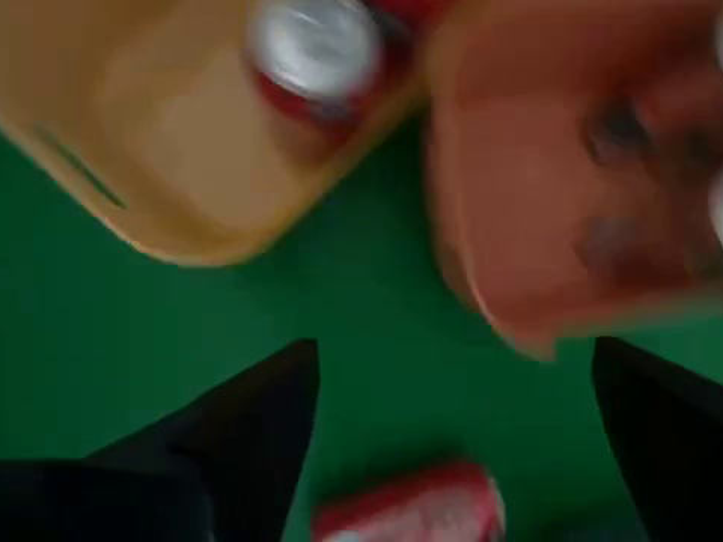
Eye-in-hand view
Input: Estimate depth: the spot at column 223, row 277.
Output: About 34 cm
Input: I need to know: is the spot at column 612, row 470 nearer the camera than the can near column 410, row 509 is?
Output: No
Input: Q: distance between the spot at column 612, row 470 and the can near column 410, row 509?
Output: About 18 cm
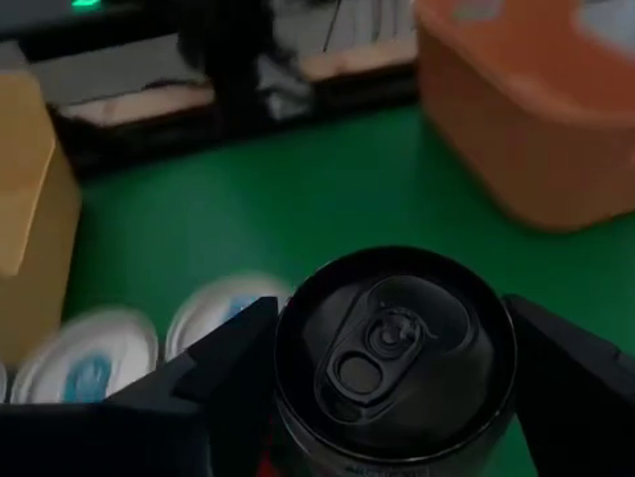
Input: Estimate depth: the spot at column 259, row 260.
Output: About 37 cm
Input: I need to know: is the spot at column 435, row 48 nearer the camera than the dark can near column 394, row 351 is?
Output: No
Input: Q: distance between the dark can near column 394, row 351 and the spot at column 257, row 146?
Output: About 42 cm
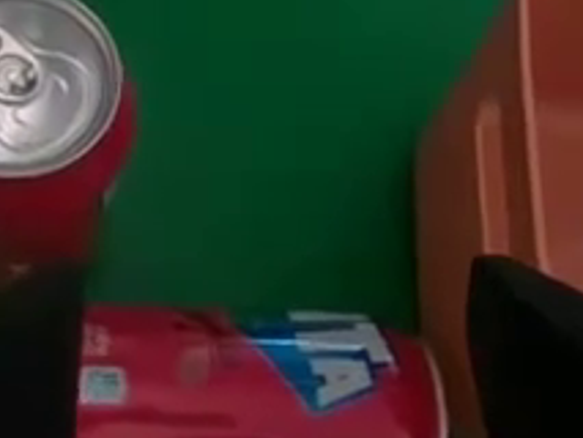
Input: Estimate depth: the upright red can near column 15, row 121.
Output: About 21 cm
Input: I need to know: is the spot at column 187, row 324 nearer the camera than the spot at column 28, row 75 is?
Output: No
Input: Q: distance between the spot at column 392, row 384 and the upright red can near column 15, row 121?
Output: About 14 cm
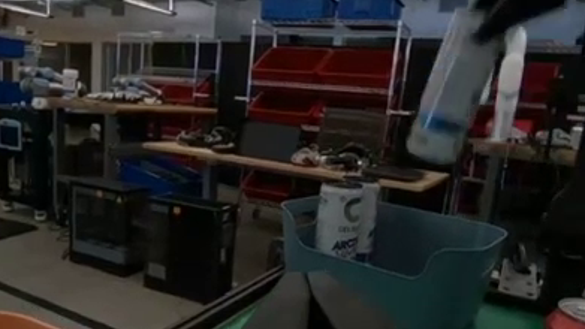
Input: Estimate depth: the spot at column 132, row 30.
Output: About 523 cm
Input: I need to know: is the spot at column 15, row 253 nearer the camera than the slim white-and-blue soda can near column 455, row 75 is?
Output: No
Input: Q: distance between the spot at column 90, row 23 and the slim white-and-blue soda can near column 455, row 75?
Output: About 549 cm
